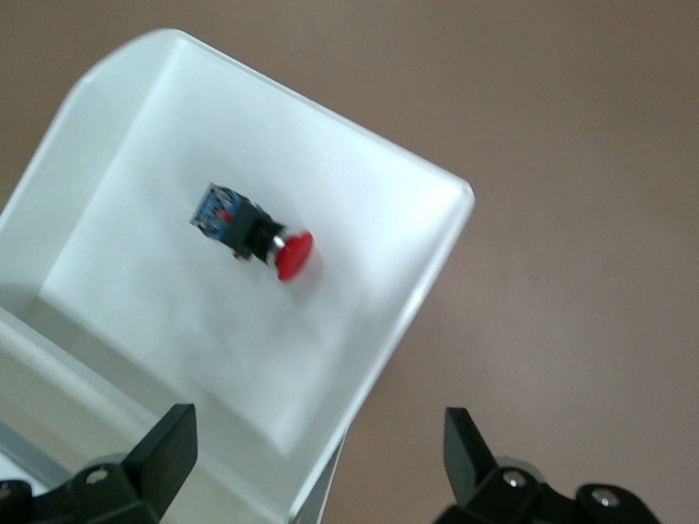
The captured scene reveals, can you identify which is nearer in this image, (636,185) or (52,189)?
(52,189)

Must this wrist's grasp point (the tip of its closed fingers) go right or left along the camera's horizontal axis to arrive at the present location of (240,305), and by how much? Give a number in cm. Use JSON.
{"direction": "left", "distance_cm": 7.3}

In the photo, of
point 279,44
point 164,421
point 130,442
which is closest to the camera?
point 164,421

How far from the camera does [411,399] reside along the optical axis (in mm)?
441

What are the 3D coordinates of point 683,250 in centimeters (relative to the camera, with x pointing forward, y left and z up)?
(40.9, -32.3, 1.3)

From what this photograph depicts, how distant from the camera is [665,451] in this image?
410mm

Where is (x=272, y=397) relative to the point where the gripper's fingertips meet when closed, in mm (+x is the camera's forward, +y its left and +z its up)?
(150, 48, -40)

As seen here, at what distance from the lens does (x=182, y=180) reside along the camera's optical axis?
324 millimetres

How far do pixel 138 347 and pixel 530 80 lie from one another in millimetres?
440

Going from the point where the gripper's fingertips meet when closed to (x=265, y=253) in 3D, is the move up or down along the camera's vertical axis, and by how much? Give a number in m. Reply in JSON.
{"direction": "up", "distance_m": 0.066}

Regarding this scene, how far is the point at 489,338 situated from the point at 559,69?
11.11 inches

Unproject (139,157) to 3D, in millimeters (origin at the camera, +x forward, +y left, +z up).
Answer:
(328, 166, 83)

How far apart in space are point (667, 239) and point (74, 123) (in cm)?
51.7

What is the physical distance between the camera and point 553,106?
1.390ft

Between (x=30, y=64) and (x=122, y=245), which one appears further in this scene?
(x=30, y=64)

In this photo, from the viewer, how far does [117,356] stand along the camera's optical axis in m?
0.327

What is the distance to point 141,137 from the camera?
328 millimetres

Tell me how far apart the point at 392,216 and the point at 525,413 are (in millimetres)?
266

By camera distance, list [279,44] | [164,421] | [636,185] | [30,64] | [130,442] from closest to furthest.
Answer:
[164,421], [130,442], [636,185], [279,44], [30,64]

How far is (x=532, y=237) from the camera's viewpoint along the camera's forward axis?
427 mm

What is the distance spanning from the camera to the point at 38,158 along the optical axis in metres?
0.272

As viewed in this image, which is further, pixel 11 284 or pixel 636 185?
pixel 636 185

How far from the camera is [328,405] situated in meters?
0.308

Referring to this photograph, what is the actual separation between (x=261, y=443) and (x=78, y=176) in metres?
0.239

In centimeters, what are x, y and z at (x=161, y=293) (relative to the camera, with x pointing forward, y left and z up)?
(32.4, 14.7, -2.3)

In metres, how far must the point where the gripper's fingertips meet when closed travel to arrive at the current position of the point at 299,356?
0.151

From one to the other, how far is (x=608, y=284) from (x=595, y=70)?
21.5cm
